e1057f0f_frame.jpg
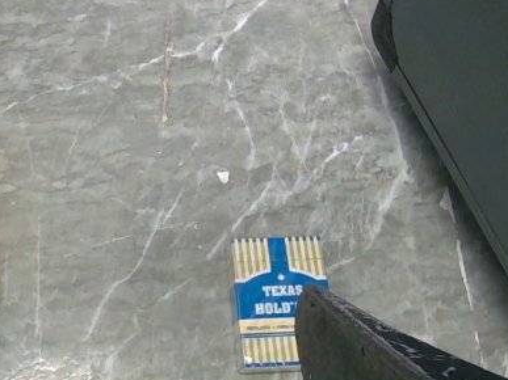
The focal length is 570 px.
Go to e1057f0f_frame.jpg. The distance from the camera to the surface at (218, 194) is 17.1 inches.
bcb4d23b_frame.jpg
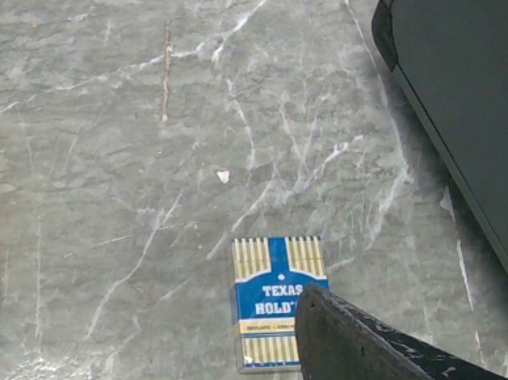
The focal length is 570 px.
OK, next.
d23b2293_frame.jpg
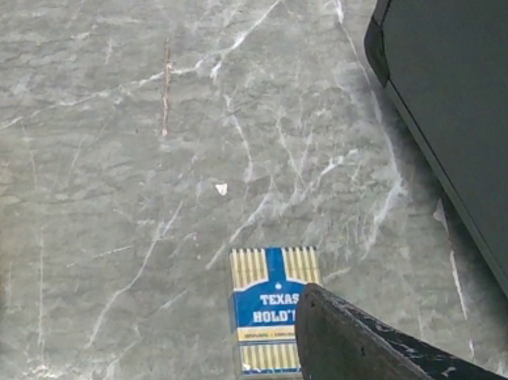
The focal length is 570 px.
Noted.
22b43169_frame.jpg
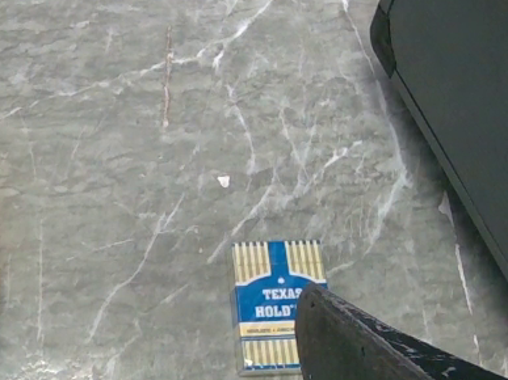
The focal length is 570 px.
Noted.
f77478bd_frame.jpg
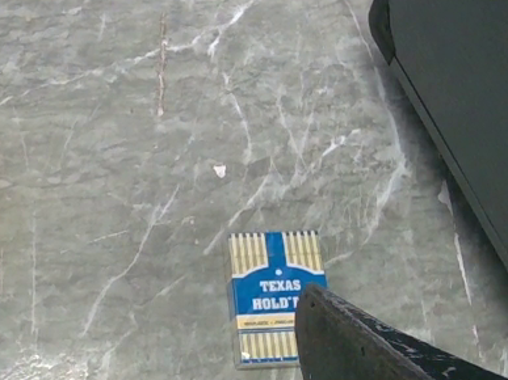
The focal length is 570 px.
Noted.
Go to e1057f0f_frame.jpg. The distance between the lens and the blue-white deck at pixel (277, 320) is 15.0 inches.
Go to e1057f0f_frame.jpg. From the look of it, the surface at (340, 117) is 19.3 inches from the camera.
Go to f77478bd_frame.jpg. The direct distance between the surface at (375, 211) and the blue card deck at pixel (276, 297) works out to 4.6 inches.
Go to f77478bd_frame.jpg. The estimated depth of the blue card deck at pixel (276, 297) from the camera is 15.1 inches.
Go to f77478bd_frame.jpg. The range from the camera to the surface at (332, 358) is 4.8 inches.
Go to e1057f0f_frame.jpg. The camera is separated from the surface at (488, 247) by 18.4 inches.
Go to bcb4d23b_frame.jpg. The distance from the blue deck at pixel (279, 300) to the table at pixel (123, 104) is 7.9 inches.
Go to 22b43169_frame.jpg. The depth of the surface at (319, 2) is 21.7 inches.
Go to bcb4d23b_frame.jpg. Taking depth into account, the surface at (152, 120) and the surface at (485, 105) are 9.1 inches apart.
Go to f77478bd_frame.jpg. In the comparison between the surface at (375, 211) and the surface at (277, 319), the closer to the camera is the surface at (277, 319).
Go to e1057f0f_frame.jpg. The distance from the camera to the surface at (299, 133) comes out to 18.7 inches.
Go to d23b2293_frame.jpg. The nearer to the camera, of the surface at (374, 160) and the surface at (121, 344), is the surface at (121, 344).
